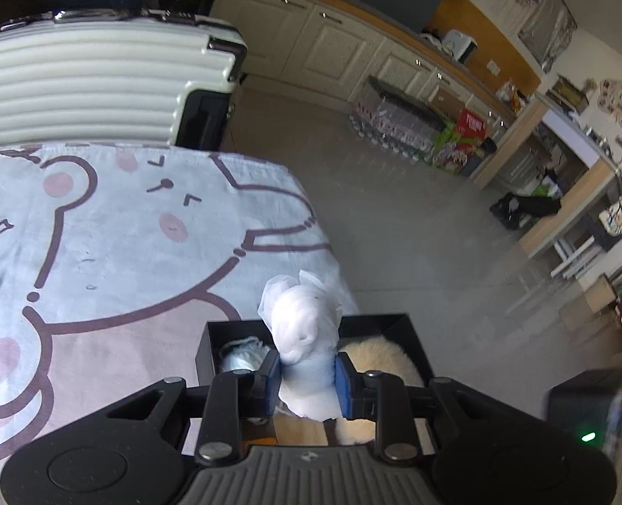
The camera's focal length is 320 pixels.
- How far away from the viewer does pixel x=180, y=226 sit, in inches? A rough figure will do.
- It's 13 in away.
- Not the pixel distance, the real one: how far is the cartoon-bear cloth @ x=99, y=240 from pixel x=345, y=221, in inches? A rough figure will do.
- It's about 24 in.
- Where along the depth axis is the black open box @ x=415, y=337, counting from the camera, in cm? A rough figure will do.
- About 29 cm.
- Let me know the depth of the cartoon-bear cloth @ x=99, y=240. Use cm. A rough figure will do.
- It's about 28 cm away.
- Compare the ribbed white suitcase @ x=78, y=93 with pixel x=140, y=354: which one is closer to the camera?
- pixel x=140, y=354
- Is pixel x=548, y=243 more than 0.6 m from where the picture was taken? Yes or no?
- Yes
